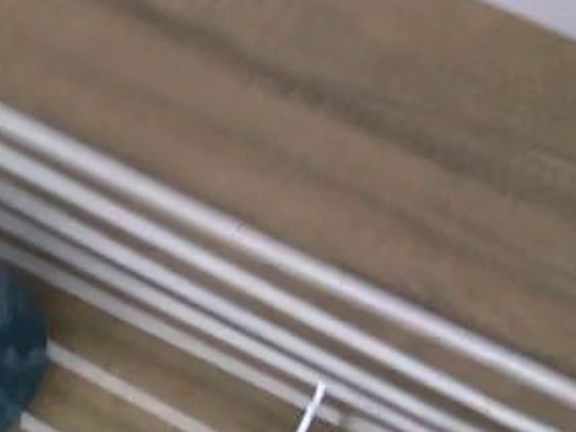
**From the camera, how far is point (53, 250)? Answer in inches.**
14.6

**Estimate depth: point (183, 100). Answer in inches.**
15.9

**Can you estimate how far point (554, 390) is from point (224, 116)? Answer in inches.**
8.0

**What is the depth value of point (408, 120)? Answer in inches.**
16.0

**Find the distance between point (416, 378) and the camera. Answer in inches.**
14.2

